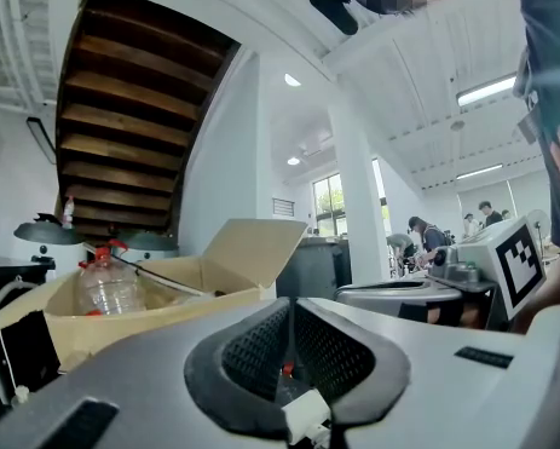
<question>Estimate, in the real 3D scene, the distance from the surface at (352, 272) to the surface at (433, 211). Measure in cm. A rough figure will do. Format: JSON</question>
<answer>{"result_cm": 580}</answer>
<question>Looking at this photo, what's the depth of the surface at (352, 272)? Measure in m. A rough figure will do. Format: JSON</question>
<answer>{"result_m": 1.41}</answer>
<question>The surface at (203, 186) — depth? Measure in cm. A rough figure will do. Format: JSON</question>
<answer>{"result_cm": 152}</answer>
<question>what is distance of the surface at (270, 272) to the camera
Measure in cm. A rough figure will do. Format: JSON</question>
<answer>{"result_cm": 55}</answer>
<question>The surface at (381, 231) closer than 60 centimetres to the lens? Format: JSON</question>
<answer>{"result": false}</answer>
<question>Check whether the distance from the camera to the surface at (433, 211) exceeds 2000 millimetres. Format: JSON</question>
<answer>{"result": true}</answer>
